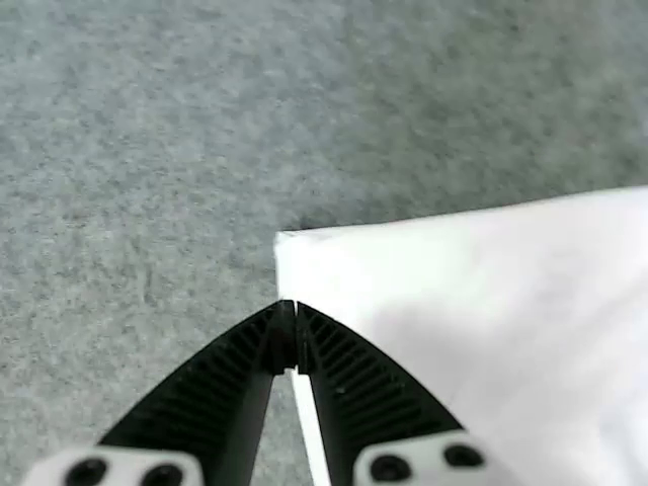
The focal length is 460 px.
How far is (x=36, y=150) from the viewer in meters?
0.193

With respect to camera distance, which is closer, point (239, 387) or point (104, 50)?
point (239, 387)

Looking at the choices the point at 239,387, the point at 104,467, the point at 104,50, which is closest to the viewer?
the point at 104,467

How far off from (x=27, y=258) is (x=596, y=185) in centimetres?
24.3

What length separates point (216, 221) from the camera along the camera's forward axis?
0.196 metres

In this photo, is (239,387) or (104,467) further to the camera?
(239,387)

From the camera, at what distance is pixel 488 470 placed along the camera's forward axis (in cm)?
7.2

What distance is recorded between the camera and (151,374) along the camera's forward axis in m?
0.205

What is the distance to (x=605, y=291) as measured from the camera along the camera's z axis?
0.185m

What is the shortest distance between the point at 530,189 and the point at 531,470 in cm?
12.0

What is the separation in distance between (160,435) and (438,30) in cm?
17.5

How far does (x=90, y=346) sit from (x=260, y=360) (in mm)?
131

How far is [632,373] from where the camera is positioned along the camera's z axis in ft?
0.608

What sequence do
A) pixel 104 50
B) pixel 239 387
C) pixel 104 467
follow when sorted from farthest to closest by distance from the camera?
1. pixel 104 50
2. pixel 239 387
3. pixel 104 467

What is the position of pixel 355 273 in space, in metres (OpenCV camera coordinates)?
(0.018, 0.015, 0.191)

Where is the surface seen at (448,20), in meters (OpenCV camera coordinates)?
(0.054, -0.087, 0.184)

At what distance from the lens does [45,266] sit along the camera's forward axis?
19.9 cm

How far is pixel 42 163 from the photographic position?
19.4 centimetres

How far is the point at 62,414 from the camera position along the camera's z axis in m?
0.208

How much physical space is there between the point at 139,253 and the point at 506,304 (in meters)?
0.156

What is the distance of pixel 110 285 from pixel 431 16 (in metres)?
0.174

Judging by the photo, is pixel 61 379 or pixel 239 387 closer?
pixel 239 387

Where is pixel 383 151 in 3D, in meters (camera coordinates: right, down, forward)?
(0.030, -0.036, 0.192)
